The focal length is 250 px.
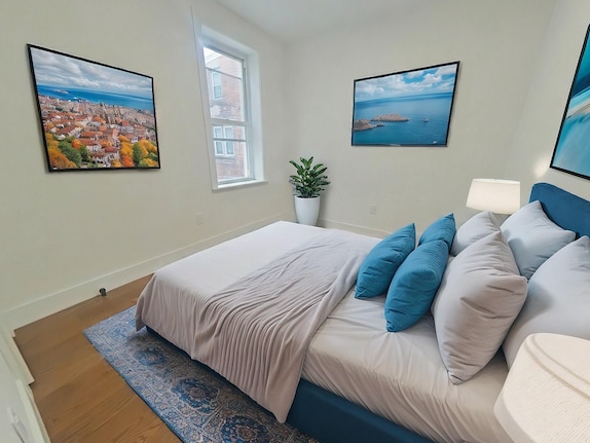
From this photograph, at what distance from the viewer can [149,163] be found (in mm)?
2308

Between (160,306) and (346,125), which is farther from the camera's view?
(346,125)

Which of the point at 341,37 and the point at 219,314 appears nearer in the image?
the point at 219,314

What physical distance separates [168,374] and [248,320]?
70 centimetres

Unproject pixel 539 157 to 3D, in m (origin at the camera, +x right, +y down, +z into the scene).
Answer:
(1.79, -0.46, 1.85)

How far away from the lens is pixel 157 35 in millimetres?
2234

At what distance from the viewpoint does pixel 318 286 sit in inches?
53.5

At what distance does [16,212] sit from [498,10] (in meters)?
4.22

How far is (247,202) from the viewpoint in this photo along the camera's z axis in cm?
346

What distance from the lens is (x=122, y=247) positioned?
225cm

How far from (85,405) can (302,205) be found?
116 inches

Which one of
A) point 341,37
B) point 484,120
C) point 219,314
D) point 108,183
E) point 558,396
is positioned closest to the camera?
point 558,396

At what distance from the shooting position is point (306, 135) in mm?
3752

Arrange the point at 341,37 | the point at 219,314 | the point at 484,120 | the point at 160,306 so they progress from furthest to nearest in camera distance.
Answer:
the point at 341,37 → the point at 484,120 → the point at 160,306 → the point at 219,314

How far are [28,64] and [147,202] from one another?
1.17 meters

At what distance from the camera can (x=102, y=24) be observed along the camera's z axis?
74.8 inches

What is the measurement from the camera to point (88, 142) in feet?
6.28

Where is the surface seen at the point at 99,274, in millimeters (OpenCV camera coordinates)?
(-1660, 457, 2120)

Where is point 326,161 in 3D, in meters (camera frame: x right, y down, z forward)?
(0.46, -0.86, 3.68)

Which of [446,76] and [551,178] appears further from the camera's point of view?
[446,76]

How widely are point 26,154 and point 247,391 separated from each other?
205 cm

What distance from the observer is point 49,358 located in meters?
1.50

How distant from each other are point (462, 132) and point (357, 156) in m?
1.18
